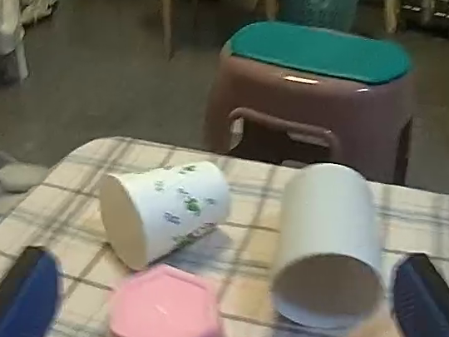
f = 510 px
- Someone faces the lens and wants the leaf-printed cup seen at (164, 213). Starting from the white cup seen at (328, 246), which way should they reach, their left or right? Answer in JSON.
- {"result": "right"}
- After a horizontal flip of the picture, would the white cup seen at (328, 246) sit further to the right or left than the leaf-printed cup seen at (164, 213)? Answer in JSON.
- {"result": "left"}
